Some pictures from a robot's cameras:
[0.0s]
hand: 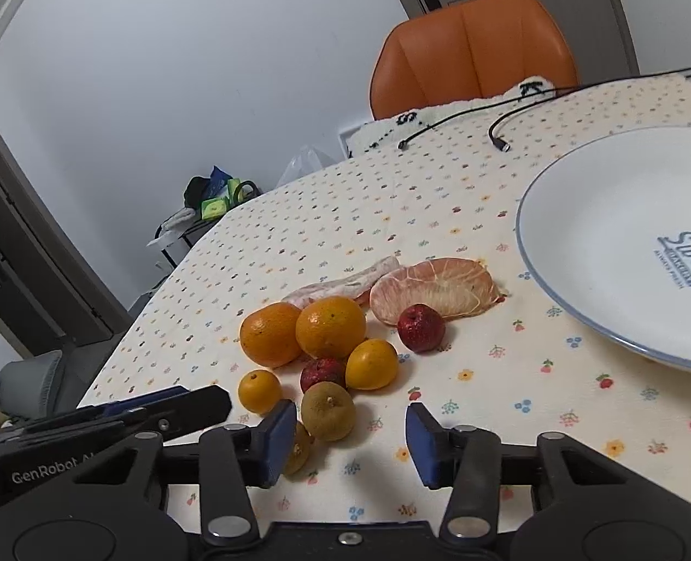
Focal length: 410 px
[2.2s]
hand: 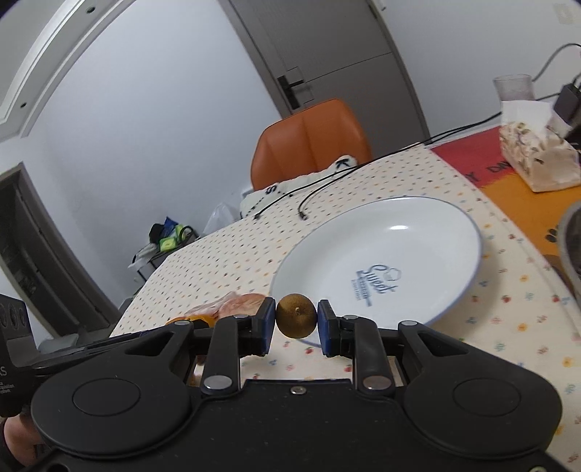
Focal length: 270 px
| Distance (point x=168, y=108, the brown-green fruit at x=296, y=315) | 1.967 m |
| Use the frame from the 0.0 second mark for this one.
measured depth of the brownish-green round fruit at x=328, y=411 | 0.176 m |
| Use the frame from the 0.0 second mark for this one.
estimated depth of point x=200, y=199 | 1.909 m |
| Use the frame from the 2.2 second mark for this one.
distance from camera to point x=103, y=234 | 2.098 m |
